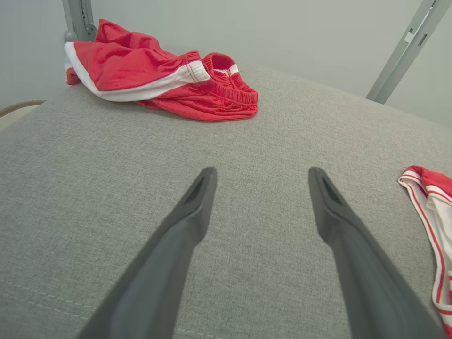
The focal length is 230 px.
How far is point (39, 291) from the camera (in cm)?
14.8
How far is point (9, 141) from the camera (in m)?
0.211
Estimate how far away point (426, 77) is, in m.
0.730
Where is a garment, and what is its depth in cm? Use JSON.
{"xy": [126, 69], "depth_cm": 25.4}
